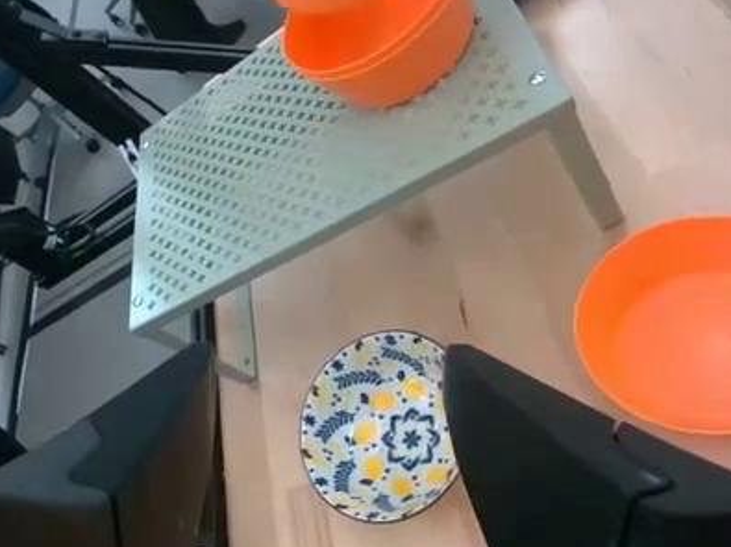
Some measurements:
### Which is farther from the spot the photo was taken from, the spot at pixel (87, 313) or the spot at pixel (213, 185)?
The spot at pixel (87, 313)

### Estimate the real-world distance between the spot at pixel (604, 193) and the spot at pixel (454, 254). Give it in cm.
12.4 centimeters

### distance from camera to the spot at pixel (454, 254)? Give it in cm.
49.0 centimeters

